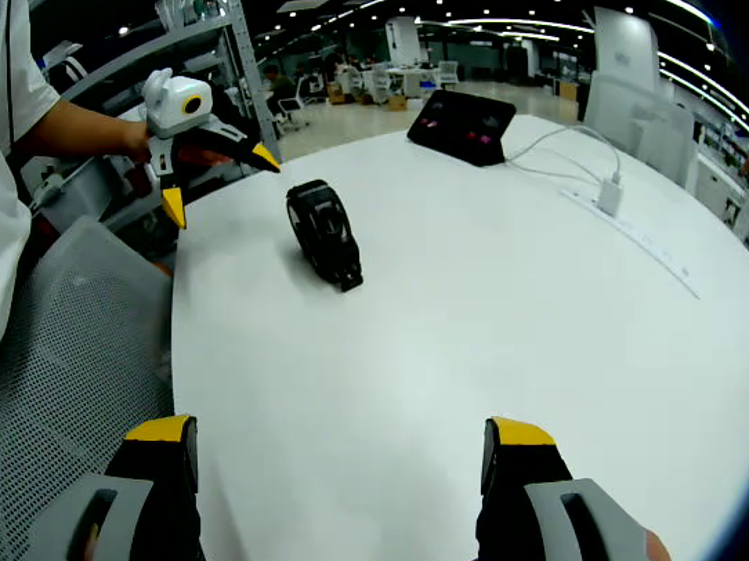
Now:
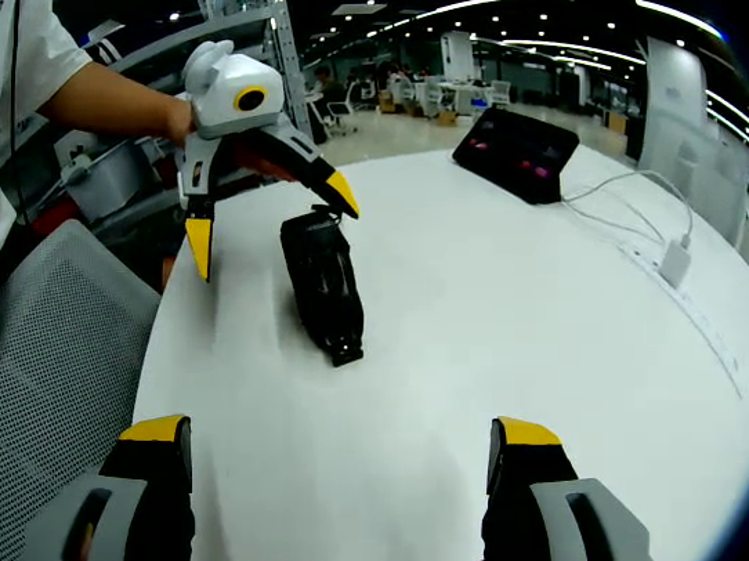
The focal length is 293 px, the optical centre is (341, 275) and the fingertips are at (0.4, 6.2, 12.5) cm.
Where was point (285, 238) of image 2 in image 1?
[291, 202]
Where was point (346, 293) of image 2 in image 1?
[344, 235]
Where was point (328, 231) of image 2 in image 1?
[326, 190]
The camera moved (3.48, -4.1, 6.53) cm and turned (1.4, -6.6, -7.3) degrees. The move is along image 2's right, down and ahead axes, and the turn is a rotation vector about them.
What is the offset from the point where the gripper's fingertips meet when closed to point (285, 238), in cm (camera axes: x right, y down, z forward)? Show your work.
Match in image 1: (291, 202)
Lens distortion: small
Corrected for the turn = (291, 202) rotated by (-1.4, 6.6, 7.3) degrees = (334, 207)
Parallax in x = 334 - 285 = 49 px
Pixels from centre = 334 - 341 = -7 px
Depth = (focal length * move right - pixels from centre * move ahead) / parallax = (293 * 3.48 - (-7) * 6.53) / 49 = (1019.64 - (-45.71)) / 49 = 1065.35 / 49 = 21.7 cm
Right of the camera = (x - centre x) * depth / focal length = (285 - 341) * 21.7 / 293 = -4.1 cm
Down from the camera = (y - centre y) * depth / focal length = (238 - 275) * 21.7 / 293 = -2.7 cm
Offset = (right, down, depth) - fingertips = (-4.1, -2.7, 21.7) - (0.4, 6.2, 12.5) = (-4.5, -8.9, 9.2) cm
Between the fingers? no
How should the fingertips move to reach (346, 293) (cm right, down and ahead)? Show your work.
Match in image 1: (344, 235)
Lens distortion: small
Corrected for the turn = (344, 235) rotated by (-1.4, 6.6, 7.3) degrees = (382, 245)
Parallax in y = 245 - 293 = -48 px
Pixels from centre = 245 - 275 = -30 px
Depth = (focal length * move down - pixels from centre * move ahead) / parallax = (293 * (-4.1) - (-30) * 6.53) / (-48) = (-1201.3 - (-195.9)) / (-48) = -1005.4 / (-48) = 20.9 cm
Right of the camera = (x - centre x) * depth / focal length = (346 - 341) * 20.9 / 293 = 0.4 cm
Down from the camera = (y - centre y) * depth / focal length = (293 - 275) * 20.9 / 293 = 1.3 cm
Offset = (right, down, depth) - fingertips = (0.4, 1.3, 20.9) - (0.4, 6.2, 12.5) = (0.0, -4.9, 8.4) cm
Between the fingers? no
